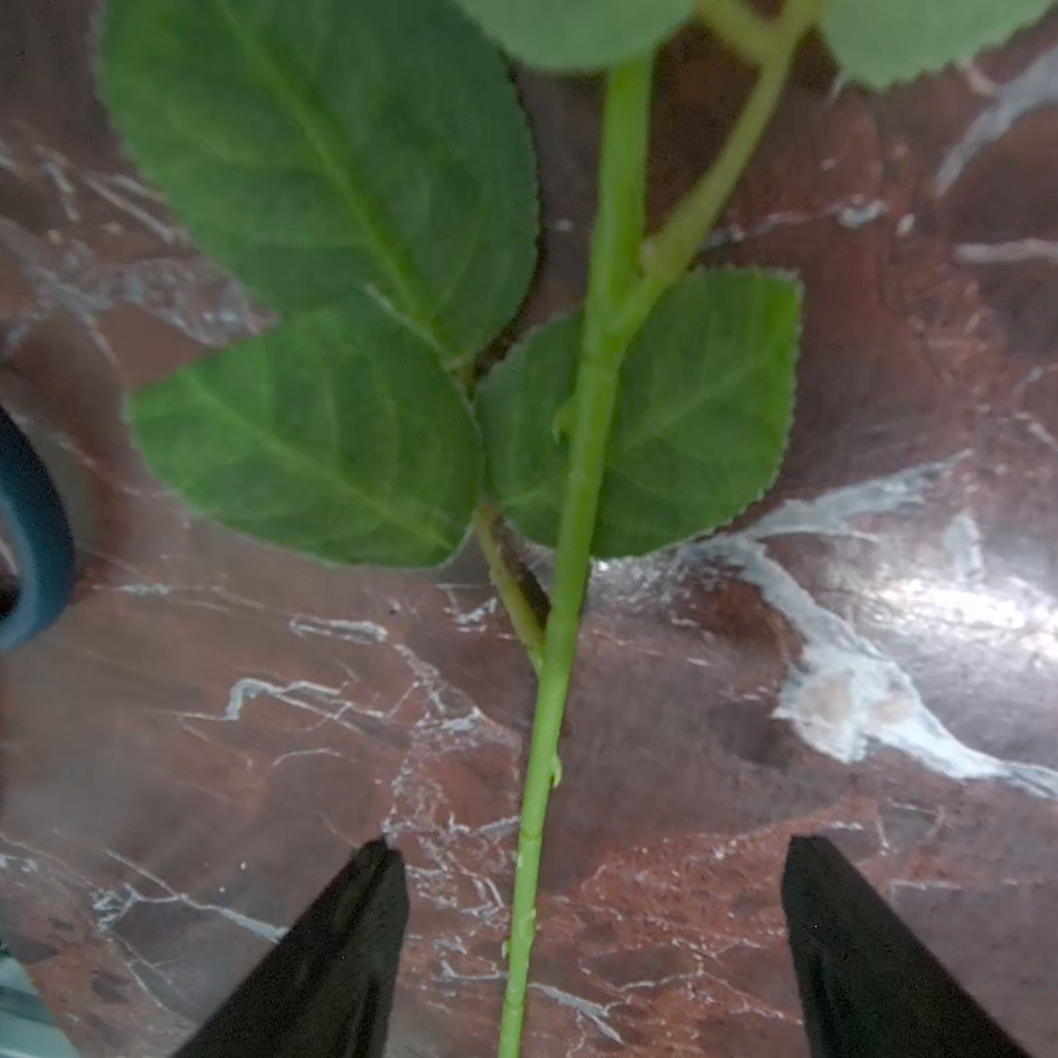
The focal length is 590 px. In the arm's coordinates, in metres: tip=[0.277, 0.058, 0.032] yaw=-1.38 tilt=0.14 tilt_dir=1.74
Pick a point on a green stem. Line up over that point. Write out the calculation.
Green stem: at (615, 240)
Spot straight below the gripper: (609, 759)
Error right in the image ≈ 0.001 m
Error up in the image ≈ 0.084 m
Image right, in the arm's axes = (cos(yaw), sin(yaw)) = (cos(-1.38), sin(-1.38)) = (0.190, -0.982)
Image up, in the arm's axes = (-sin(yaw), cos(yaw)) = (0.982, 0.190)
Move = error right × image right + error up × image up = 0.001 × (0.190, -0.982) + 0.084 × (0.982, 0.190) = (0.083, 0.015) m
New position = tip + move = (0.277, 0.058) + (0.083, 0.015) = (0.360, 0.073) m
Distance to move = √(0.083² + 0.015²) = 0.084 m
Lined up before the move (within 0.02 m)? 0.084 ≥ 0.02, so no
